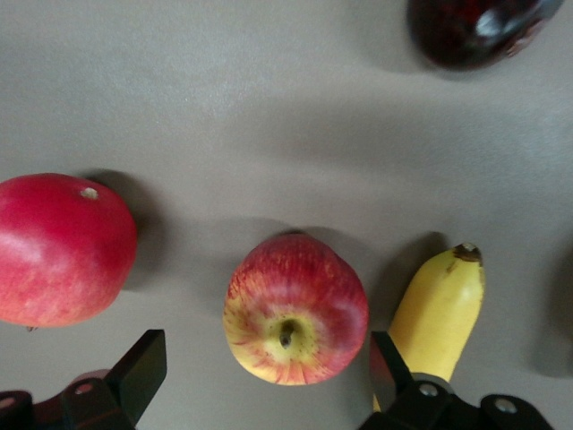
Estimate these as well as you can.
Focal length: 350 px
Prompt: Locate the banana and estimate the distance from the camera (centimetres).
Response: (440,309), 18.4 centimetres

